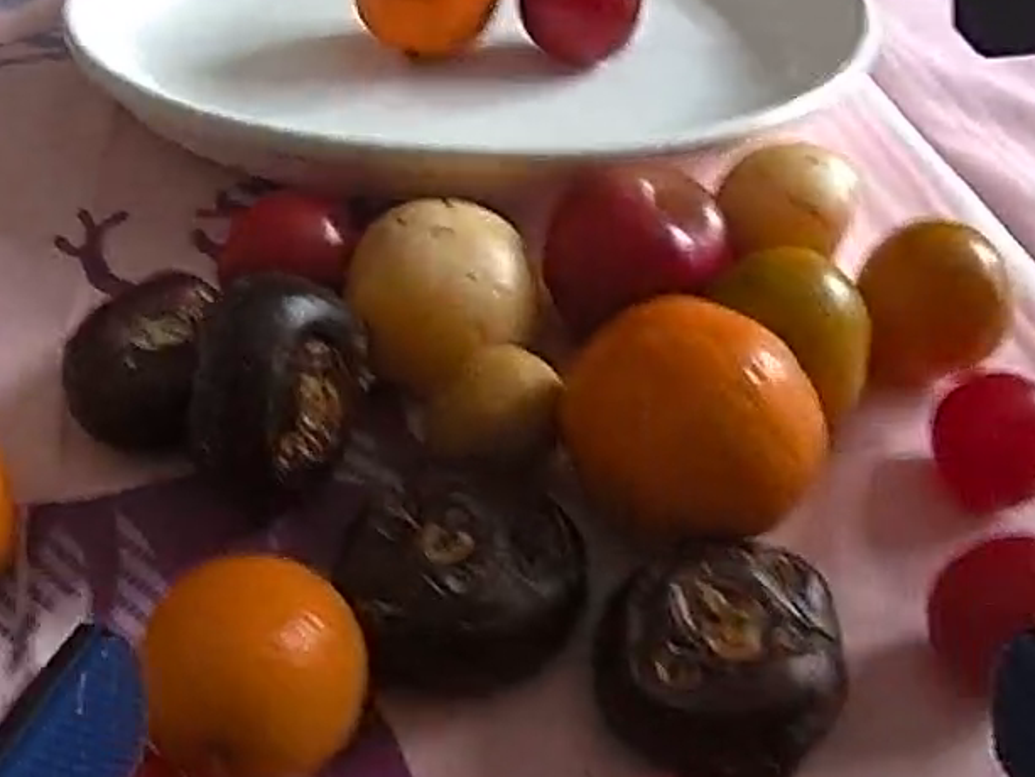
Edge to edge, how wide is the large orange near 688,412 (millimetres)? My estimate is 45 millimetres.
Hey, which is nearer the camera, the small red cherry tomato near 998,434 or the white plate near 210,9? The small red cherry tomato.
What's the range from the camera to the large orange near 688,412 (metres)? Estimated at 0.168 metres.
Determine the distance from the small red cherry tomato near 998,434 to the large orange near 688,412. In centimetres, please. Just about 7.2 centimetres.
